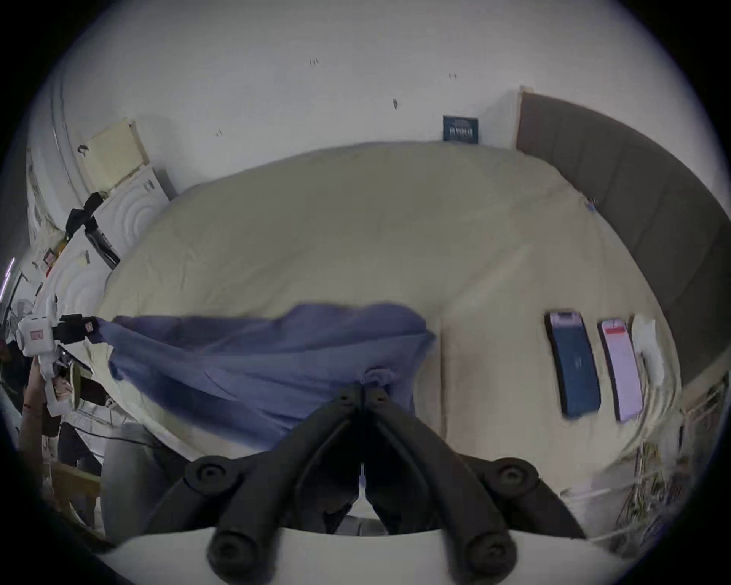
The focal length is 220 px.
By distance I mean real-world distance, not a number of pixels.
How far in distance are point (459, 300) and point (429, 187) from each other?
324 millimetres

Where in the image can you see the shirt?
(258, 357)

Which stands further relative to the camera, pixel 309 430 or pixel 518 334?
pixel 518 334

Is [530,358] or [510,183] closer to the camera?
[530,358]

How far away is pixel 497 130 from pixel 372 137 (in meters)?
0.63

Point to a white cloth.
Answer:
(648, 347)

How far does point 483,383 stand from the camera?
0.20m

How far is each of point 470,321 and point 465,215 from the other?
0.754 ft

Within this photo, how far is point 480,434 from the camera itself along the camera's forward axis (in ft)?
0.56

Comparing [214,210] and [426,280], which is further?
[214,210]

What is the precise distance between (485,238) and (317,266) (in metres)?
0.29

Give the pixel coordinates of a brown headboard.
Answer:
(632, 190)

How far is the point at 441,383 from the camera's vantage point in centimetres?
21.0

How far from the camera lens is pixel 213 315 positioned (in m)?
0.30

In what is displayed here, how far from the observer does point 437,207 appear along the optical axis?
1.303 ft

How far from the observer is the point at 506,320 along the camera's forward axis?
239mm

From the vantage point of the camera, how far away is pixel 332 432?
0.07m

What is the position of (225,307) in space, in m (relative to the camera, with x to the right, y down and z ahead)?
(-0.233, 0.023, 0.313)

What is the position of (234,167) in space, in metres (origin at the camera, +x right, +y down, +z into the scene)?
(-0.781, -0.751, 0.997)

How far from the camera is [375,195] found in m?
0.46
